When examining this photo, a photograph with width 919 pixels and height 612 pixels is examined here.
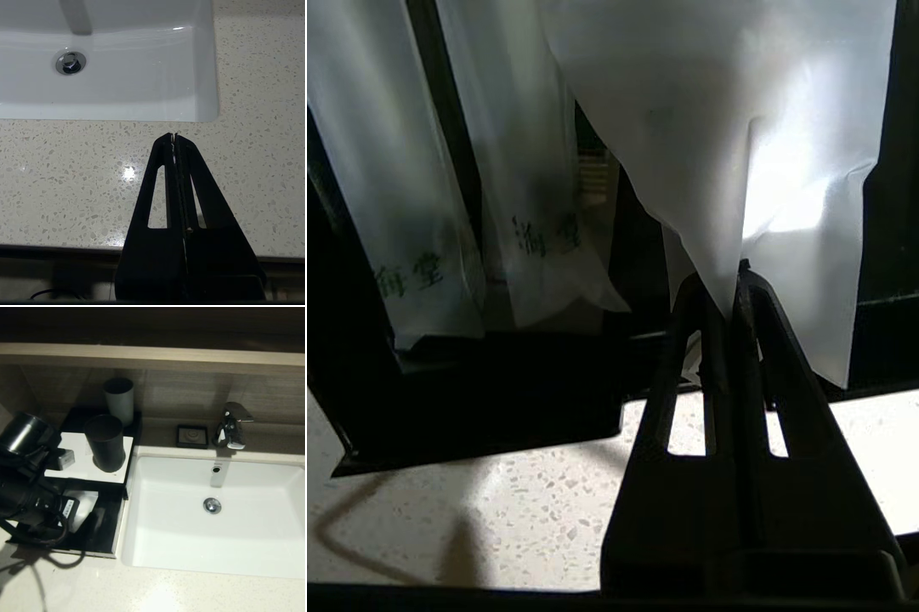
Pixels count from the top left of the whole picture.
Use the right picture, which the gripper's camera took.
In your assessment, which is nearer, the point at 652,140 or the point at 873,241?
the point at 652,140

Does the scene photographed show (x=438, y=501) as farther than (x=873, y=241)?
Yes

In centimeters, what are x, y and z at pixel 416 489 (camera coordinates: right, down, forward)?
(-8.4, 7.9, 24.7)

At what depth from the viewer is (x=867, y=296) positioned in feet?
0.61

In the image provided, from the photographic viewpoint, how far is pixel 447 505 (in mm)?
252

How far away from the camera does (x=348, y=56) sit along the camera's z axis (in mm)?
134

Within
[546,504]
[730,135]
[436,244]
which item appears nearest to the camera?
[730,135]

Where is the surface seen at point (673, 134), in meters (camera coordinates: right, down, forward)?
(0.013, -0.038, 0.121)

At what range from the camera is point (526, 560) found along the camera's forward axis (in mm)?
266

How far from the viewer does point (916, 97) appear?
0.499 ft

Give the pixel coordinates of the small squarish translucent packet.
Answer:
(728, 128)

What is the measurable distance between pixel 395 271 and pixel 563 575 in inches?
7.16

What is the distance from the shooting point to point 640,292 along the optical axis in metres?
0.18

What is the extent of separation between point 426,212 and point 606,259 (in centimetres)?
5.2

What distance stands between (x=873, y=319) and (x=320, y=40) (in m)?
0.17

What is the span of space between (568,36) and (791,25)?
0.05 m

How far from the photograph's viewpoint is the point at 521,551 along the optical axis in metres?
0.26

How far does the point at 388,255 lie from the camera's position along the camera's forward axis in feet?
0.52
